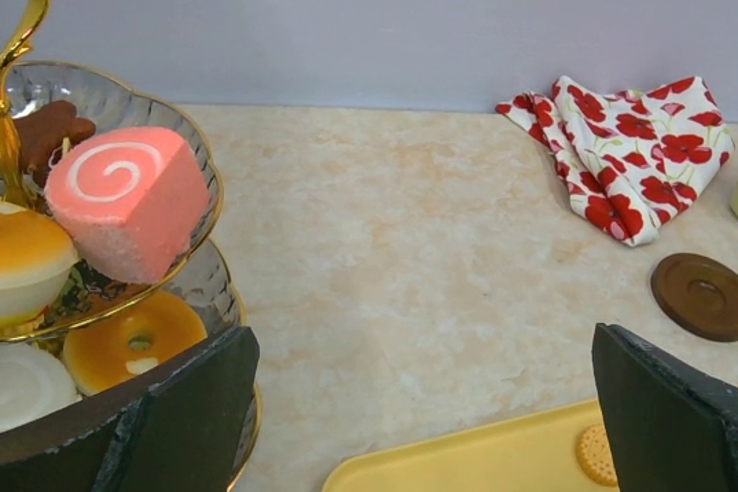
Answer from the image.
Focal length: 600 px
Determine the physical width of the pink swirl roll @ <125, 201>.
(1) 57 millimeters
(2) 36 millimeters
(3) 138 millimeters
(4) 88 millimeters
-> 1
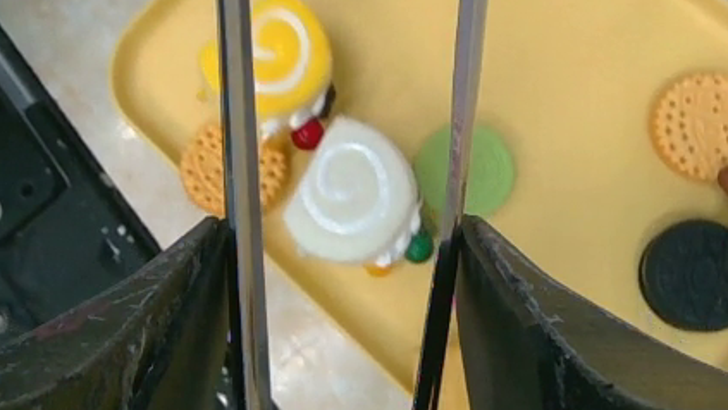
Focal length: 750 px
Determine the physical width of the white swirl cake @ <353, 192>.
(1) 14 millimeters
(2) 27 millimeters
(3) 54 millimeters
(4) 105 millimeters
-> 3
